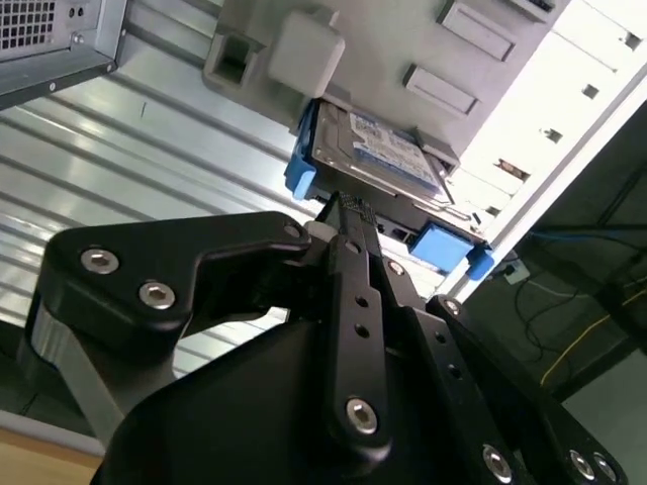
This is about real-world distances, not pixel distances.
(1) Quick check: how far is the spot at (499, 65) from the spot at (70, 377)? No need to be exact.
Solution: It comes to 33 cm.
(2) Is the spot at (70, 377) more distant from the camera than 3 cm? (Y/N)
Solution: Y.
(3) Kindly provide the distance between the spot at (395, 148) and the spot at (230, 56). No need to be exact.
Solution: 13 cm
(4) Assess if the spot at (578, 36) is at a larger distance from the camera than the spot at (444, 261). (Y/N)
Solution: Y.
(5) Distance between the spot at (578, 36) and the spot at (628, 364) please
No need to be exact.
Solution: It's about 167 cm.
(6) Looking at this photo, what's the depth of the spot at (395, 148)? No need to be exact.
Solution: Looks like 27 cm.
